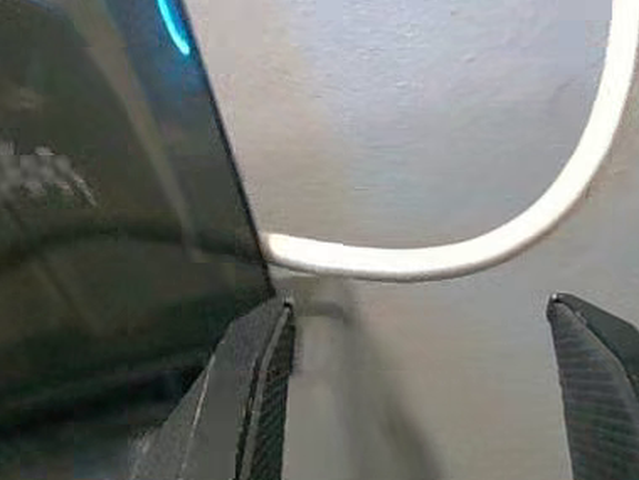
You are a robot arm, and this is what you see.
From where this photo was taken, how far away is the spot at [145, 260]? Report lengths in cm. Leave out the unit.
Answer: 34.9
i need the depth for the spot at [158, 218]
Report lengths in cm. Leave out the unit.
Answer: 33.9
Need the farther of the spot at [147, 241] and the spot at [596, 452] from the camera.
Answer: spot at [147, 241]
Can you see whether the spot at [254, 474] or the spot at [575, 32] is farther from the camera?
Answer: spot at [575, 32]
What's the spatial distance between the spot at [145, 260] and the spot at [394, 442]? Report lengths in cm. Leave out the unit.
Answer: 27.5
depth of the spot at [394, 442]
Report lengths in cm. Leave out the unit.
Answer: 53.0
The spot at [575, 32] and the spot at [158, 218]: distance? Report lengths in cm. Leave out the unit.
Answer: 29.4
